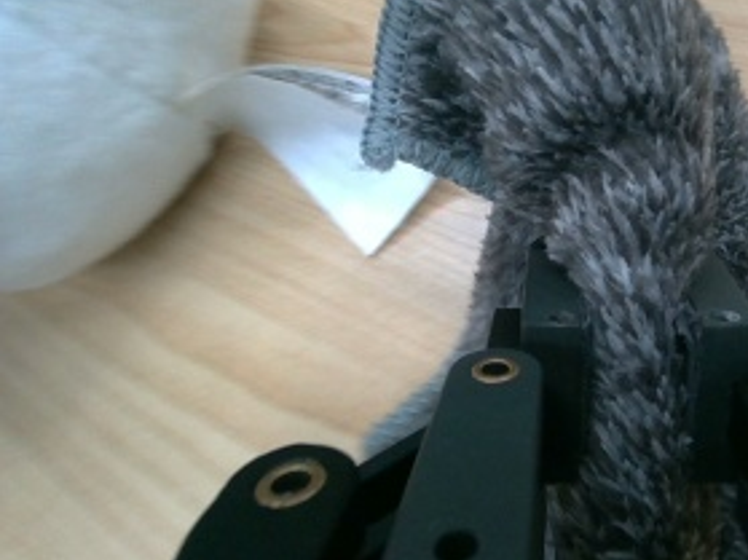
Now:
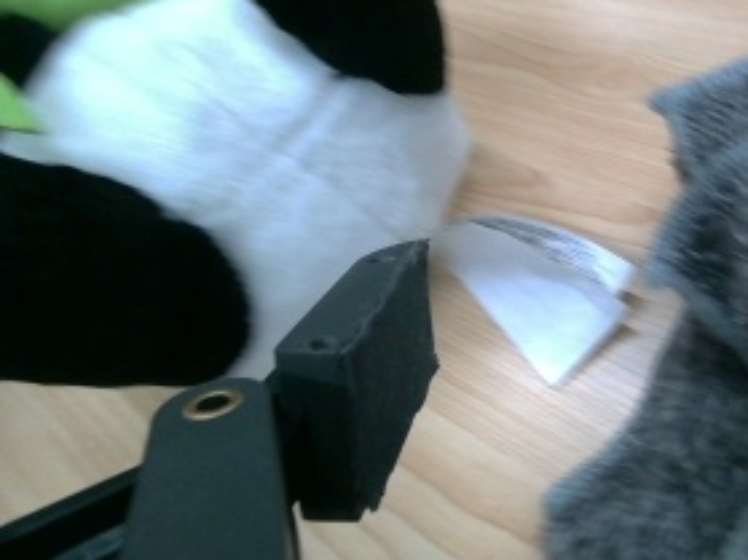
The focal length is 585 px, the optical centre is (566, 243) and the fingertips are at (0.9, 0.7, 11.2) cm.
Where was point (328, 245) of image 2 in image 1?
[39, 106]
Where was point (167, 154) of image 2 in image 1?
out of view
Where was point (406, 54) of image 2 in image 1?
out of view
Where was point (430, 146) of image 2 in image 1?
out of view
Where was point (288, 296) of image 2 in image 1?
[1, 173]
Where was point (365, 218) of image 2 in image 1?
[92, 71]
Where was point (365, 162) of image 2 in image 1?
out of view
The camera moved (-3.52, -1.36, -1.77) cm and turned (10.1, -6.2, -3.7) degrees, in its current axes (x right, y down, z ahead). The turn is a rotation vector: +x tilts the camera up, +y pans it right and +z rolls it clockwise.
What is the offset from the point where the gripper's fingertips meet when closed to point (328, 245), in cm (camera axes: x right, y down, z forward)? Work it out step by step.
Match in image 1: (39, 106)
Lens distortion: small
Corrected for the turn = (39, 106) rotated by (-10.1, 6.2, 3.7) degrees = (162, 190)
Disparity in x = 162 - 328 = -166 px
Pixels from centre = 162 - 566 = -404 px
Depth = (focal length * move right - pixels from centre * move ahead) / disparity = (585 * (-3.52) - (-404) * (-1.77)) / (-166) = (-2059.2 - 715.08) / (-166) = -2774.28 / (-166) = 16.7 cm
Right of the camera = (x - centre x) * depth / focal length = (328 - 566) * 16.7 / 585 = -6.8 cm
Down from the camera = (y - centre y) * depth / focal length = (245 - 243) * 16.7 / 585 = 0.1 cm
From the fingertips = (right, down, depth) - fingertips = (-6.8, 0.1, 16.7) - (0.9, 0.7, 11.2) = (-7.7, -0.6, 5.5) cm
Between the fingers? no
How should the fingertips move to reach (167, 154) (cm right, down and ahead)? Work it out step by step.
Match in image 1: out of view, so can't triangulate
Depth by eye ~ 14.2 cm
Right of the camera = (x - centre x) * depth / focal length = (167 - 566) * 14.2 / 585 = -9.7 cm
Down from the camera = (y - centre y) * depth / focal length = (154 - 243) * 14.2 / 585 = -2.2 cm
From the fingertips = (right, down, depth) - fingertips = (-9.7, -2.2, 14.2) - (0.9, 0.7, 11.2) = (-10.6, -2.9, 3.0) cm
Between the fingers? no
